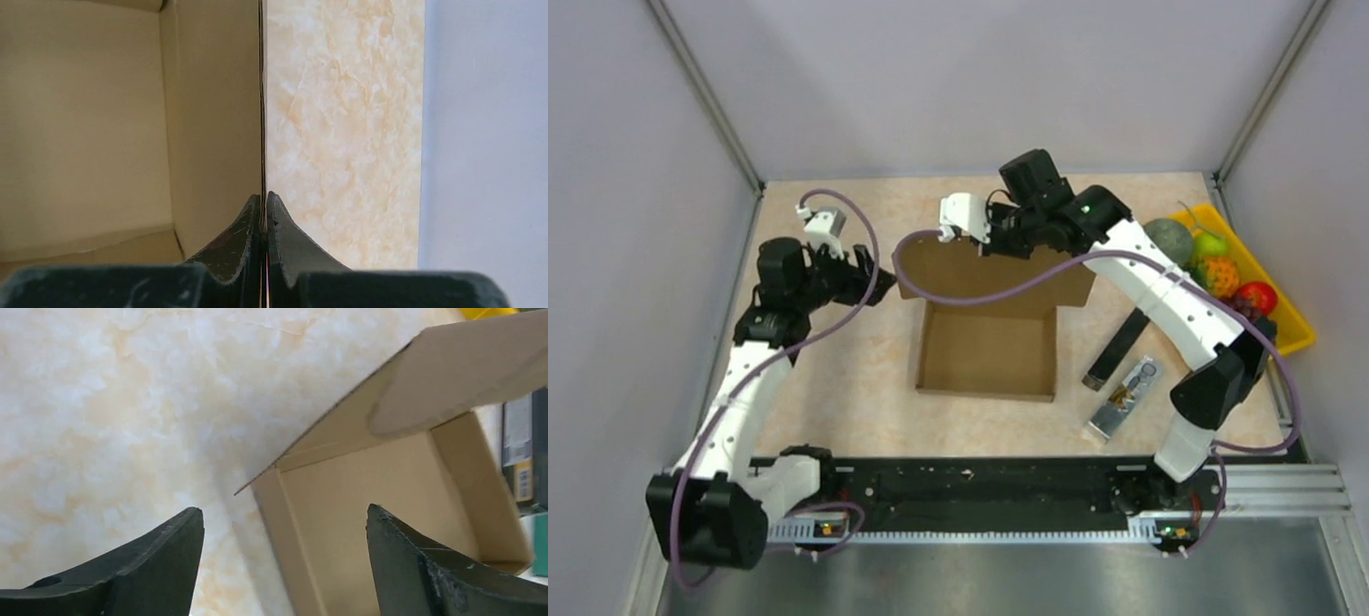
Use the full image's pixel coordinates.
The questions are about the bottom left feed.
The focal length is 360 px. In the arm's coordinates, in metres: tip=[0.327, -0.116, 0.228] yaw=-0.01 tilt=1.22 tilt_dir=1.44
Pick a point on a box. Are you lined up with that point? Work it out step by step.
Box: at (388, 496)
Going straight down, the gripper lands at: (213, 558)
Error right in the picture ≈ 0.195 m
Error up in the picture ≈ 0.075 m
Picture right, in the arm's axes = (cos(yaw), sin(yaw)) = (cos(-0.01), sin(-0.01)) = (1.000, -0.010)
Picture up, in the arm's axes = (-sin(yaw), cos(yaw)) = (0.010, 1.000)
Move = error right · picture right + error up · picture up = 0.195 · (1.000, -0.010) + 0.075 · (0.010, 1.000) = (0.196, 0.073) m
Target = tip + move = (0.327, -0.116) + (0.196, 0.073) = (0.523, -0.043) m
Distance to move = √(0.196² + 0.073²) = 0.209 m
Lined up (within 0.02 m)? 0.209 ≥ 0.02, so no
